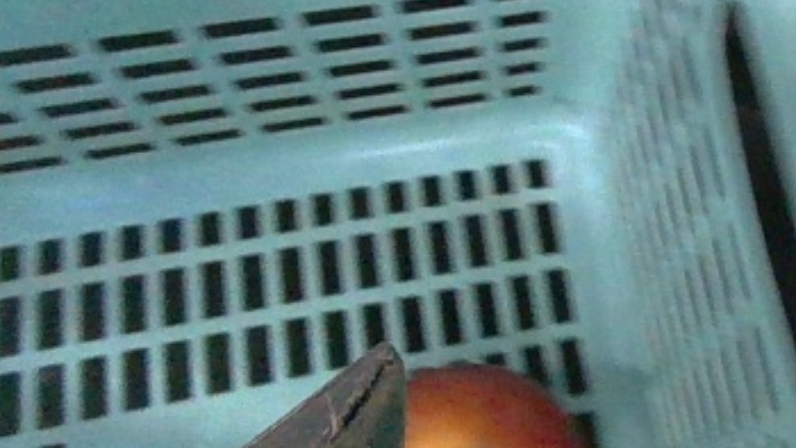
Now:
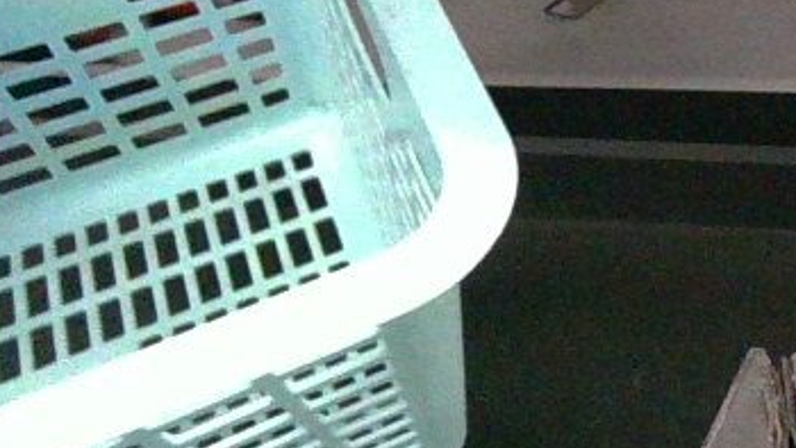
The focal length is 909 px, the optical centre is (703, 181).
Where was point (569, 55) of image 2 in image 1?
out of view
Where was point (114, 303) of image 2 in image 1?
[348, 318]
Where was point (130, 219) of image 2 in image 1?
[367, 201]
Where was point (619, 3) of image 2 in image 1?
out of view
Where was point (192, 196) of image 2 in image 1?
[440, 185]
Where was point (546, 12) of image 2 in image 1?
out of view
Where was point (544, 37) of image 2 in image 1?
out of view
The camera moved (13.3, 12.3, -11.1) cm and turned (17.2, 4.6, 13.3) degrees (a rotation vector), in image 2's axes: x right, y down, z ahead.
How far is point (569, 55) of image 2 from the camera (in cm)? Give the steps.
Match in image 1: out of view, so can't triangulate
Depth ≈ 104.0 cm
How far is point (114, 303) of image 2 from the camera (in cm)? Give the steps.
Match in image 1: (348, 318)
Lens distortion: small
Corrected for the turn = (348, 318) rotated by (-17.2, -4.6, -13.3) degrees = (297, 733)
Parallax in y = 733 - 303 = 430 px
Pixels from centre = 733 - 181 = 552 px
Depth = (focal length · move down - pixels from centre · move ahead) / parallax = (909 · 12.3 - 552 · (-11.1)) / 430 = (11180.7 - (-6127.2)) / 430 = 17307.9 / 430 = 40.3 cm
